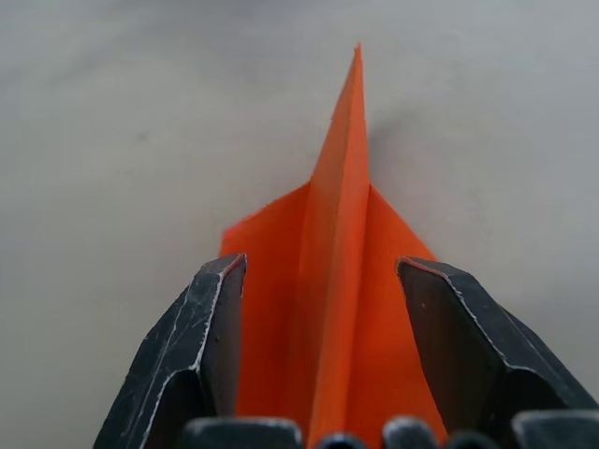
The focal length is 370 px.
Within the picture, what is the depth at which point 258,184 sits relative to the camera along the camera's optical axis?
146 millimetres

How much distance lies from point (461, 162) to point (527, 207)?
2.9 cm

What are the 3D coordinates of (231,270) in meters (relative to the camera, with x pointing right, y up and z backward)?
(-0.015, -0.011, -0.081)

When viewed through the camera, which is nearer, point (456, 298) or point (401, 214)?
point (456, 298)

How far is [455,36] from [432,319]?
138 millimetres

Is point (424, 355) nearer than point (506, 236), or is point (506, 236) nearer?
point (424, 355)

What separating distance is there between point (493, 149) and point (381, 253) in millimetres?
68

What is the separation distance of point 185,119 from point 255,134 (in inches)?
1.28

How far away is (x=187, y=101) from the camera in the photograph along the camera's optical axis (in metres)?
0.162

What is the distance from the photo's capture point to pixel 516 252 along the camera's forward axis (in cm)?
12.9

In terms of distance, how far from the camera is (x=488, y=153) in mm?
143

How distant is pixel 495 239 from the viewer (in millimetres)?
131

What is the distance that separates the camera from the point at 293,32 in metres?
0.170

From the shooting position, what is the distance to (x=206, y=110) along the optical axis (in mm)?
160

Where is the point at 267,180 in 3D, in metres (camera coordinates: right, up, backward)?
(-0.013, 0.017, -0.146)

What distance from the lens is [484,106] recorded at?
150mm

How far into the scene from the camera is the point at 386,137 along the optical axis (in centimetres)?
14.8

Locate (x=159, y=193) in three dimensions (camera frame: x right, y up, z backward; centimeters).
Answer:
(-5.7, 1.2, -14.8)

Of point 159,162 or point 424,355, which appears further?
point 159,162

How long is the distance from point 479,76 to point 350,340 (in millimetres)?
125

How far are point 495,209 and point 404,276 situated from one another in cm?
6.3
